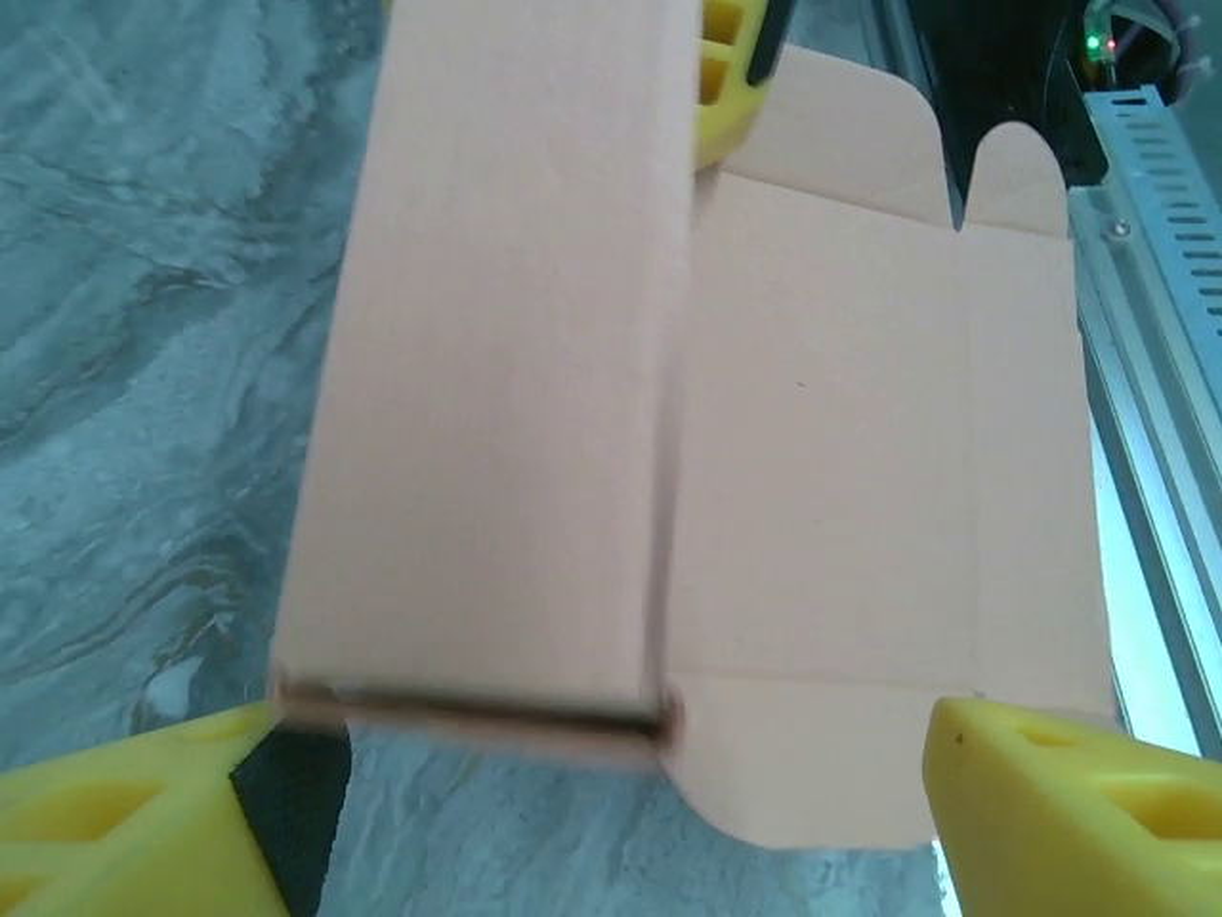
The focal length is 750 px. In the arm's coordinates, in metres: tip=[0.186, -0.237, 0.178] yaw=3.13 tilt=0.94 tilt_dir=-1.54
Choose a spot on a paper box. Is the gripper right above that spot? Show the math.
Paper box: at (884, 549)
Spot straight below the gripper: (661, 812)
Gap right in the picture ≈ 0.061 m
Gap up in the picture ≈ 0.057 m
Picture right, in the arm's axes = (cos(yaw), sin(yaw)) = (cos(3.13), sin(3.13)) = (-1.000, 0.012)
Picture up, in the arm's axes = (-sin(yaw), cos(yaw)) = (-0.012, -1.000)
Move = gap right × picture right + gap up × picture up = 0.061 × (-1.000, 0.012) + 0.057 × (-0.012, -1.000) = (-0.062, -0.056) m
New position = tip + move = (0.186, -0.237) + (-0.062, -0.056) = (0.124, -0.293) m
Distance to move = √((-0.062)² + (-0.056)²) = 0.084 m
Lined up (within 0.02 m)? 0.084 ≥ 0.02, so no
